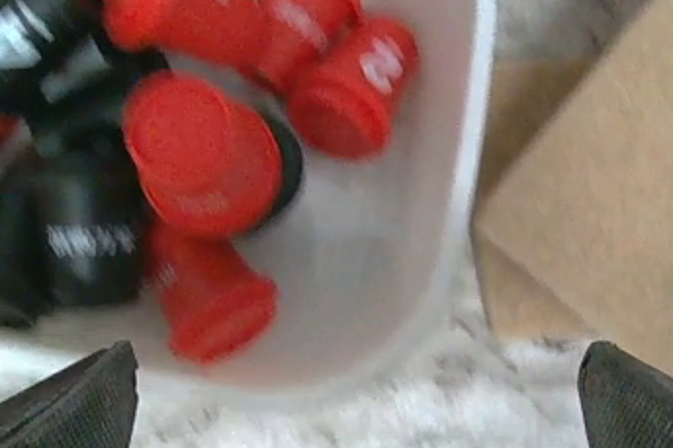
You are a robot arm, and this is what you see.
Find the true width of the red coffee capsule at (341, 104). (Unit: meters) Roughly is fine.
roughly 0.03 m

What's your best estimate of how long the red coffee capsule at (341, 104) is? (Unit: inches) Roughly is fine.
It measures roughly 2 in.

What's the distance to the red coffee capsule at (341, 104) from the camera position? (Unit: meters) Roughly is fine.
Around 0.23 m.

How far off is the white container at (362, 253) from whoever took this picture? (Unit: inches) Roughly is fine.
That's 10 in.

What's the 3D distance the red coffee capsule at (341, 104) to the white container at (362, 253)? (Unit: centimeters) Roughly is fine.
Approximately 5 cm.

